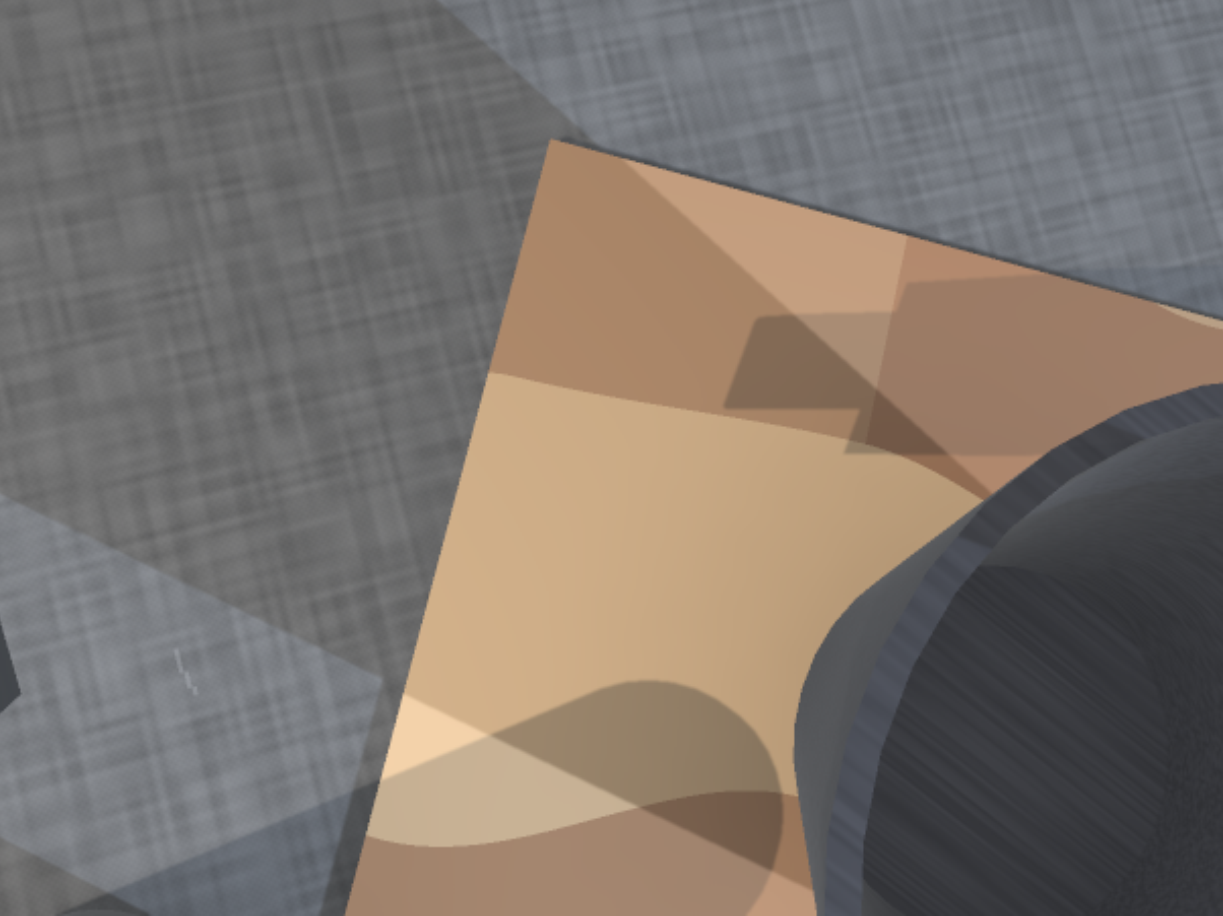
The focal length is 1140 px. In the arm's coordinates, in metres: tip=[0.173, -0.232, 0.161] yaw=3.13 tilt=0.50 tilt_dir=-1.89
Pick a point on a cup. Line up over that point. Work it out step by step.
Cup: at (1169, 675)
Spot straight below the gripper: (616, 601)
Error right in the image ≈ 0.084 m
Error up in the image ≈ -0.014 m
Image right, in the arm's axes = (cos(yaw), sin(yaw)) = (cos(3.13), sin(3.13)) = (-1.000, 0.012)
Image up, in the arm's axes = (-sin(yaw), cos(yaw)) = (-0.012, -1.000)
Move = error right · image right + error up · image up = 0.084 · (-1.000, 0.012) + (-0.014) · (-0.012, -1.000) = (-0.084, 0.015) m
Goal = tip + move = (0.173, -0.232) + (-0.084, 0.015) = (0.089, -0.217) m
Distance to move = √((-0.084)² + 0.015²) = 0.085 m
Lined up already (within 0.02 m)? 0.085 ≥ 0.02, so no
